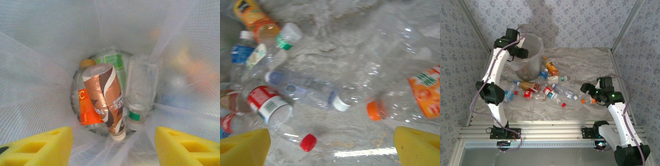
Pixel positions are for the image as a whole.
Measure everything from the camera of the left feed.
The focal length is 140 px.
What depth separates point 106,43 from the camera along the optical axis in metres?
0.285

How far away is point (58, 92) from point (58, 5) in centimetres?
15.4

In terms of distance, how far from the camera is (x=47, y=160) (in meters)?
0.061

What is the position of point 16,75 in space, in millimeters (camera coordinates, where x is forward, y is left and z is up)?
(153, 109, 9)

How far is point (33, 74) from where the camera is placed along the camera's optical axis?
0.180 m

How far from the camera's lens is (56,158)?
0.226 ft

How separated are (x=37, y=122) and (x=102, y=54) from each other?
7.63 inches

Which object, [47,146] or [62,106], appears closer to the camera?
[47,146]

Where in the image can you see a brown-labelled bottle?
(104, 97)

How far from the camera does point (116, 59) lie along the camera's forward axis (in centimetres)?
29.9

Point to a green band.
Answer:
[134, 116]

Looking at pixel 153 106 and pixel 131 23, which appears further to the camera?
pixel 153 106

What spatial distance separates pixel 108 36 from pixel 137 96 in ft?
0.444

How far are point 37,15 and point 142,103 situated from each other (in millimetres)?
237

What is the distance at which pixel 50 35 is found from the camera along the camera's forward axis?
183mm

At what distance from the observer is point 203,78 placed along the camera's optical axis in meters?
0.167

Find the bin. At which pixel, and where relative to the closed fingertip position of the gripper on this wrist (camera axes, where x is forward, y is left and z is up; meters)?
[41, 90], offset (0.106, 0.105, 0.025)

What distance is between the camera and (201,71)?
168mm

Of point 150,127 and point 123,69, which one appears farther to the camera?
point 123,69

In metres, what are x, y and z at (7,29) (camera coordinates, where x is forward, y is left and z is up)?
(0.134, 0.105, 0.053)
